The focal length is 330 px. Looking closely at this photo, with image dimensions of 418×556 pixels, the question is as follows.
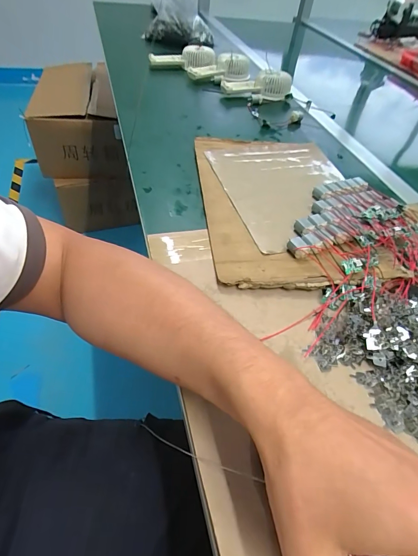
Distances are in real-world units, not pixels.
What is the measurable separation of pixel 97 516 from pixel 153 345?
0.191 metres

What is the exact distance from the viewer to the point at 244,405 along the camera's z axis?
0.198m

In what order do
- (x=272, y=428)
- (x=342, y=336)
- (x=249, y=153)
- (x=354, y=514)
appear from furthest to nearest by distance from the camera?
1. (x=249, y=153)
2. (x=342, y=336)
3. (x=272, y=428)
4. (x=354, y=514)

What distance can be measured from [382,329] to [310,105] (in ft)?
1.942

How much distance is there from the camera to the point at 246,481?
235mm

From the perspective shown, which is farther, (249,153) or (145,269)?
(249,153)

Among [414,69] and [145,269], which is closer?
[145,269]

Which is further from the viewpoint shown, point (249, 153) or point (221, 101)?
point (221, 101)

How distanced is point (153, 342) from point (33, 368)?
1026 mm

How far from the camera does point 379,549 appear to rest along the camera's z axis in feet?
0.499

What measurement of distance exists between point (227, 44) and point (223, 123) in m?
0.566

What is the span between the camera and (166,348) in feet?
0.795

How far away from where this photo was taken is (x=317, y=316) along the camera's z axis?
0.333 m

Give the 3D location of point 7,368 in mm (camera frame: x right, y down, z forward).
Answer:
(-658, 296, 1068)

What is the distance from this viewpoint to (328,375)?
0.978 ft

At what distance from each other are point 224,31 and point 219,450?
1259mm

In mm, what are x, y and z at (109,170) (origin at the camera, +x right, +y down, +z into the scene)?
(-396, -432, 1309)

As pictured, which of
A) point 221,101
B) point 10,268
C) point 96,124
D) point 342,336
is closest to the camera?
point 10,268

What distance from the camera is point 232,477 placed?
237mm

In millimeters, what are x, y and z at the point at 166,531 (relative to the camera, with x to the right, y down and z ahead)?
(-39, 234, 303)

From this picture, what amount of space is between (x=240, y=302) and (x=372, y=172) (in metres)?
0.402

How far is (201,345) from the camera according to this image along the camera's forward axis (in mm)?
223

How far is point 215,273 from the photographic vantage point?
364 mm
